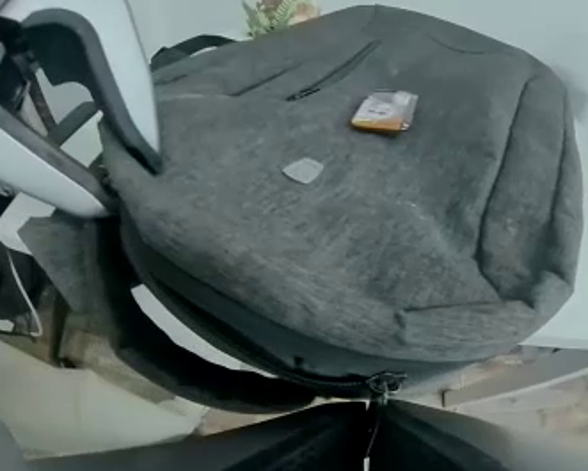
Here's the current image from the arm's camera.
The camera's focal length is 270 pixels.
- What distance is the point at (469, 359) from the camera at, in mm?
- 78 millimetres
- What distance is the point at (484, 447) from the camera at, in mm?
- 44 millimetres
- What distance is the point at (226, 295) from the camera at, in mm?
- 105 millimetres
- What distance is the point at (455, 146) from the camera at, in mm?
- 154 millimetres
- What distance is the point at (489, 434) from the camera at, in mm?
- 50 millimetres
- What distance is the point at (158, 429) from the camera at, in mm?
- 559 millimetres
